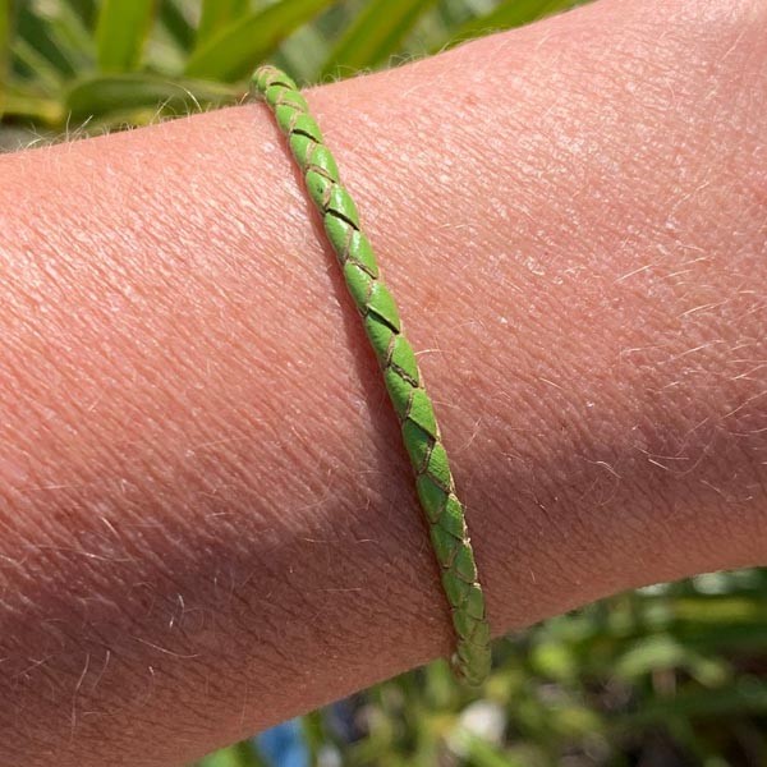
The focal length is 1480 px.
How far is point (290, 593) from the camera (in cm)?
14.2
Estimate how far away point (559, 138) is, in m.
0.151
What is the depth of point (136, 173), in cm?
14.7
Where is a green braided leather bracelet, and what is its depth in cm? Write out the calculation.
Pixel: (394, 368)
Opposite edges: (271, 67), (486, 675)
Size in pixels = sqrt((486 - 271)^2 + (675 - 67)^2) = 645 px
True size: about 6.2 cm
Distance = focal length * true size / size in pixels = 1480 * 6.2 / 645 = 14.2 cm
